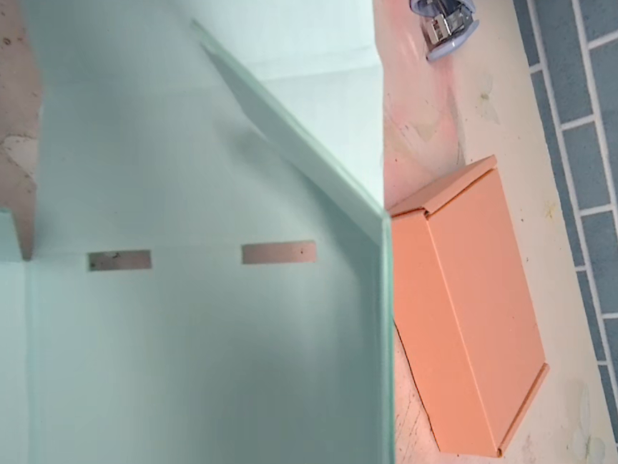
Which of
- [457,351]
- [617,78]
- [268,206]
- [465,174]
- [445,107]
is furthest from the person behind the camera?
[617,78]

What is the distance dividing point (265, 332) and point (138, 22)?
3.26 inches

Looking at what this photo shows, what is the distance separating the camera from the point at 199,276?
128mm

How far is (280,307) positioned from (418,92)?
261 mm

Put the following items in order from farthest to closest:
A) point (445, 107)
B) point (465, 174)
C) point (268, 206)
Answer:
point (445, 107)
point (465, 174)
point (268, 206)

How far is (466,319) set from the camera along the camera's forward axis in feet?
0.859

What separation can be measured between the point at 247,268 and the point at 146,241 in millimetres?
29

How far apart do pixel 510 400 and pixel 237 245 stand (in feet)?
0.783

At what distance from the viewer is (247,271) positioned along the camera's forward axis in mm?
124

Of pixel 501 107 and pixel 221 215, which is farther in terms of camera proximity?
pixel 501 107

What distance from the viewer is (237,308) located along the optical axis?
0.123 m

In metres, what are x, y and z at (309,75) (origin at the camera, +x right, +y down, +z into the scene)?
(0.001, -0.035, 0.128)

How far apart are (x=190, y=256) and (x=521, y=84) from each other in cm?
44.5

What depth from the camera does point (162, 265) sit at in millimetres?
133

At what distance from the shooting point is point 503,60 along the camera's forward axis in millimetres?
453

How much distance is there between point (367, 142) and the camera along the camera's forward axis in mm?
118

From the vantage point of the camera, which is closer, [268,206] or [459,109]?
[268,206]

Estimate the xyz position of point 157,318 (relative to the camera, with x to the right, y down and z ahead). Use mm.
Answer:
(-38, 22, 131)

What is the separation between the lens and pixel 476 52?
41.4cm

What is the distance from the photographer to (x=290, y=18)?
5.10 inches

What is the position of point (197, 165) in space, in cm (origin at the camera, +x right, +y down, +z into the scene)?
(-2.7, -1.5, 13.4)

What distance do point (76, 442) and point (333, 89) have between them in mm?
109

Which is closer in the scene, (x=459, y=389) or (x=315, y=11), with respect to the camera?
(x=315, y=11)
